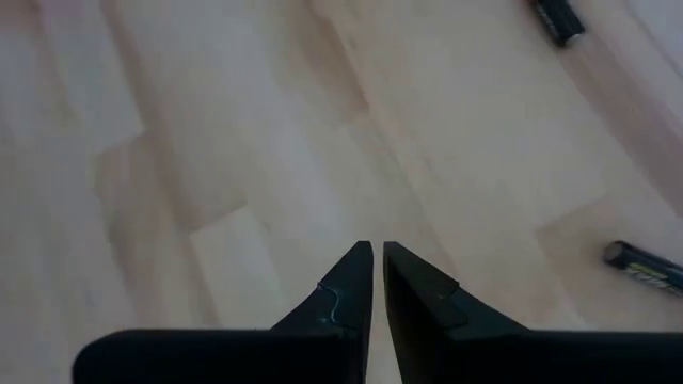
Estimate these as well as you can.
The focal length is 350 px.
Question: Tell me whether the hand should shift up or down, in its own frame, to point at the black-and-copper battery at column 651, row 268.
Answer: down

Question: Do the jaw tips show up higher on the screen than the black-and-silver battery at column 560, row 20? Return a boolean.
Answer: false

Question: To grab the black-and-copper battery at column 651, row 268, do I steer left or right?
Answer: right

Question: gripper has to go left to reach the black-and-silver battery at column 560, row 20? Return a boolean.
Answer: false

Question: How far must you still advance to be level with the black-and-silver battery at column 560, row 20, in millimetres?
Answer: 117 millimetres

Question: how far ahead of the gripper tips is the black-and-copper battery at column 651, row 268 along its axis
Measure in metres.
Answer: 0.044 metres

